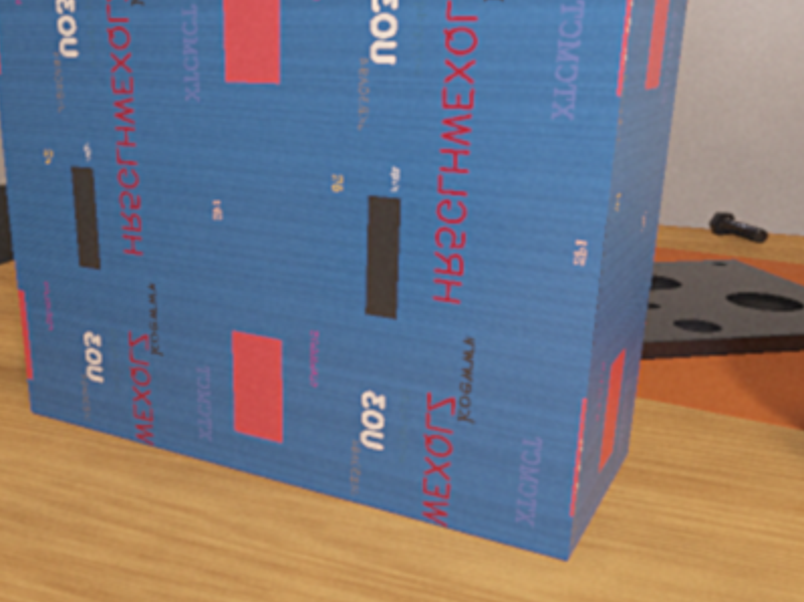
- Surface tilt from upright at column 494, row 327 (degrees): 0
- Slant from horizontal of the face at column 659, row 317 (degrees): 2
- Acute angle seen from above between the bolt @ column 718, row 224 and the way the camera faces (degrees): 15
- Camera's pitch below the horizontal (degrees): 16
